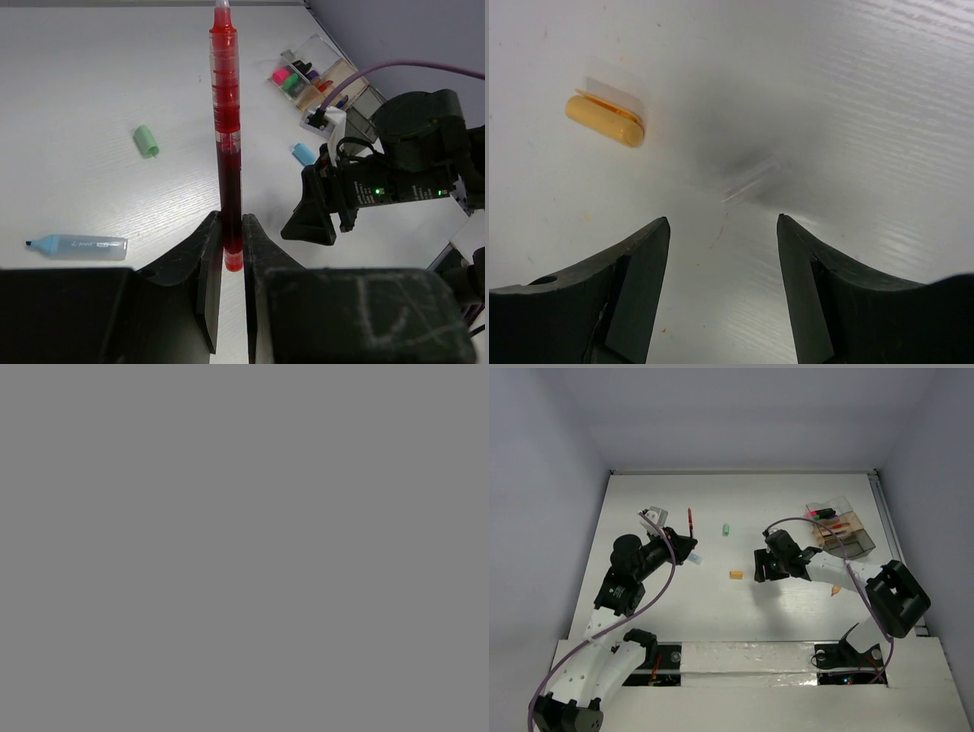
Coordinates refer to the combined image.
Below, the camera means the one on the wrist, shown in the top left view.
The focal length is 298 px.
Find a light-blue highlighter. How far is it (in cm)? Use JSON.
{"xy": [76, 246], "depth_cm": 32.6}
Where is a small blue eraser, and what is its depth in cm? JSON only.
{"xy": [303, 154], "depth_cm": 53.2}
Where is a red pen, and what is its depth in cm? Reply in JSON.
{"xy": [226, 136], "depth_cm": 10.4}
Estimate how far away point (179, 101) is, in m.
0.487
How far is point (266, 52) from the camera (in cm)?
64.6
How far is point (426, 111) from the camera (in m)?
0.255
